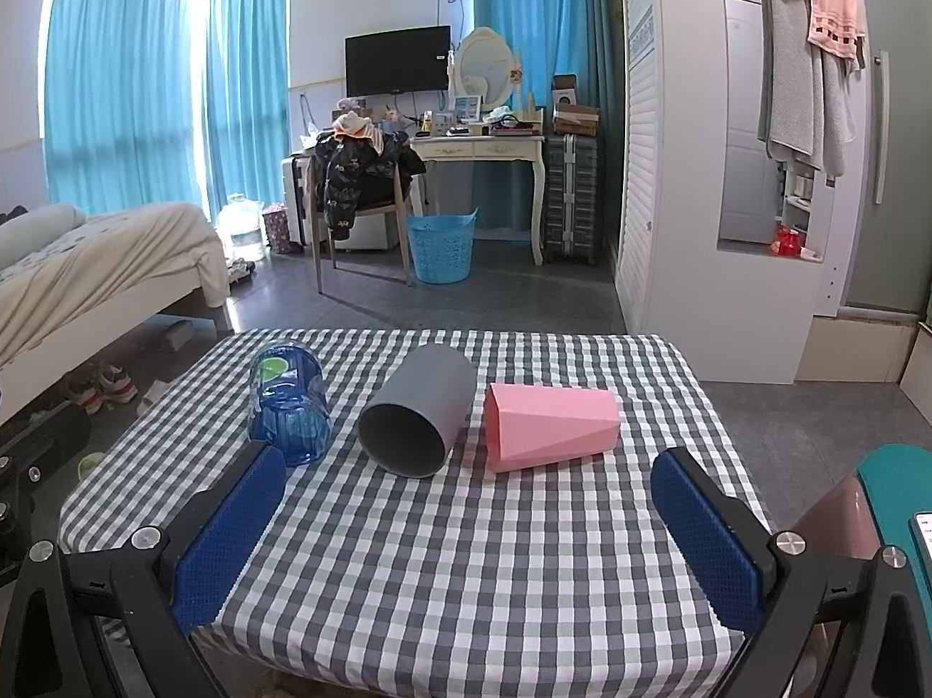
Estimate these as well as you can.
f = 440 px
The grey cup at pixel (x=425, y=398) is roughly 6.5 cm across.
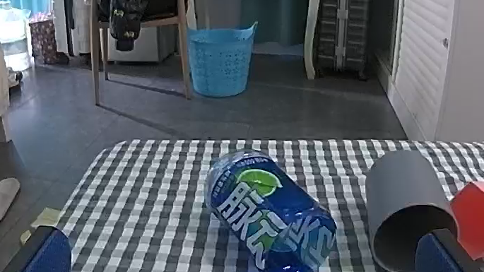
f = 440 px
The blue bottle at pixel (x=287, y=232) is roughly 6.1 cm across.
